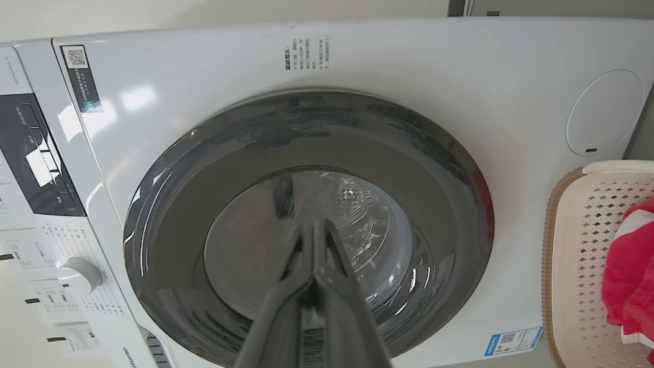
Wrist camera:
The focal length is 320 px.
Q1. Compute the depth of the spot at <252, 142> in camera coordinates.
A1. Around 33.2cm.

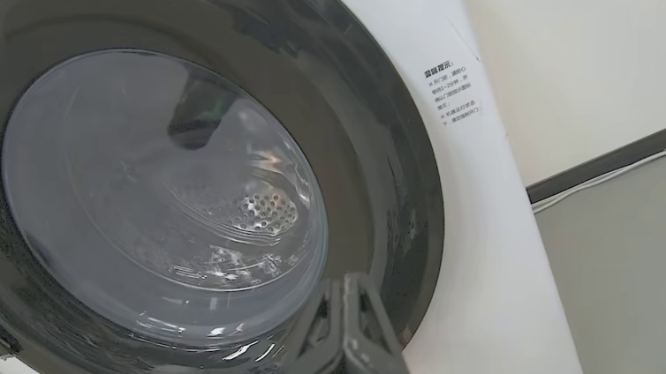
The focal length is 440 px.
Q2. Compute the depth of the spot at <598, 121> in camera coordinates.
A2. Around 92.8cm.

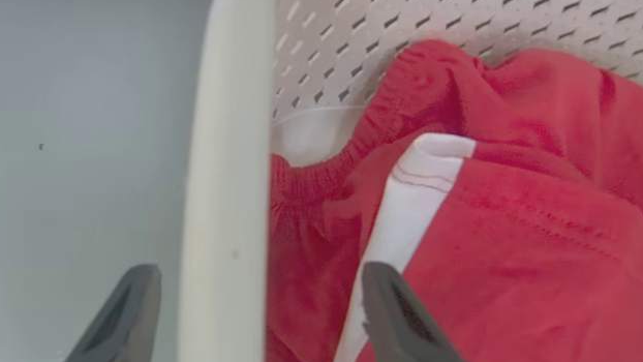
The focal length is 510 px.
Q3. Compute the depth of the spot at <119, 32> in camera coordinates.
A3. Around 20.7cm.

